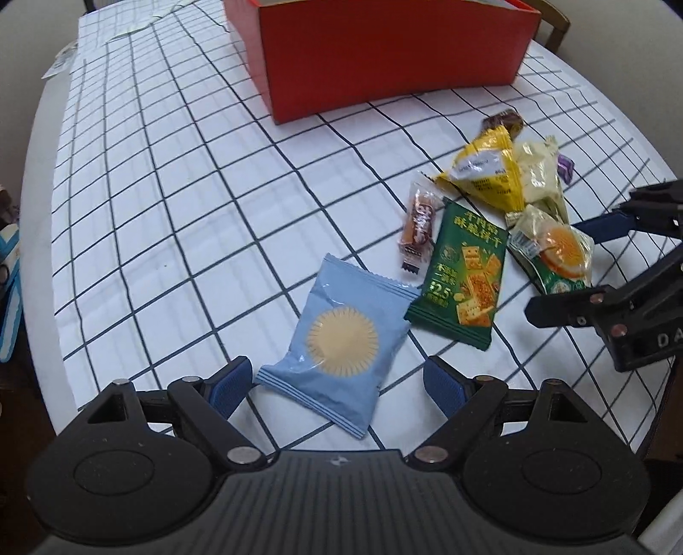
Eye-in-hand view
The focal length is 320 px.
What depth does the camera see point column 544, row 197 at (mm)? 187mm
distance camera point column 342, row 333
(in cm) 16.0cm
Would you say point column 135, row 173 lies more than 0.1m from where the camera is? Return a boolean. True
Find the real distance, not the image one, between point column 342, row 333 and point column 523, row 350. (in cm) 11.6cm
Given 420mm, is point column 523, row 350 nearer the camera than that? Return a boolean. True
